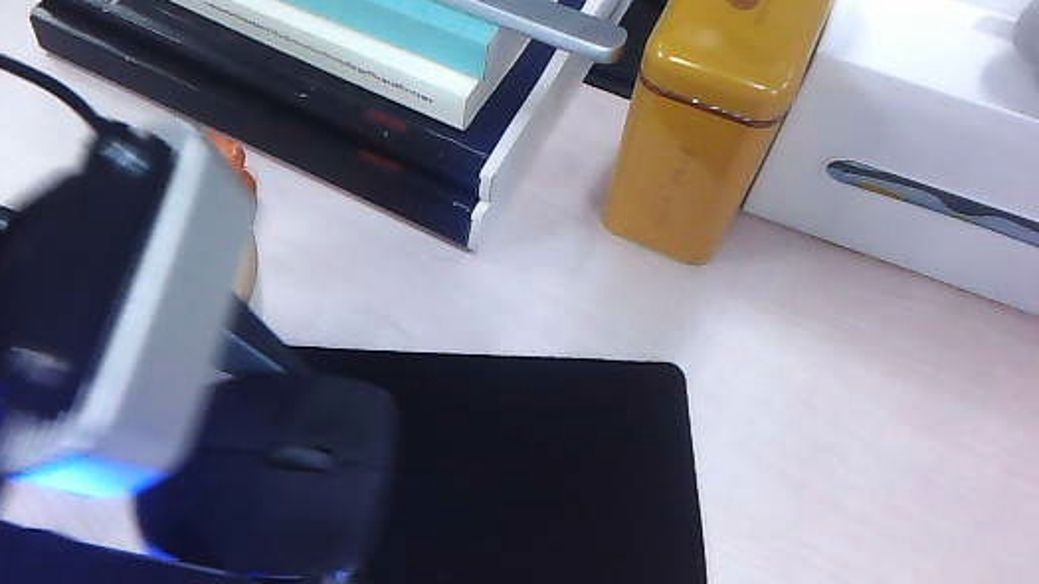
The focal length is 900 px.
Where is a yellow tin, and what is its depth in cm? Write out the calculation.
Pixel: (733, 38)
Endpoints: (641, 62), (780, 120)
Span in pixels = sqrt((780 - 641)**2 + (120 - 62)**2) = 151 px
Actual span ~ 5.9 cm
Depth = focal length * actual span / span in pixels = 900 * 5.9 / 151 = 35.2 cm
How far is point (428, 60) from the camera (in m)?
0.437
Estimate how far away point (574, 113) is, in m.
0.512
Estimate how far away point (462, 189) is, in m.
0.449
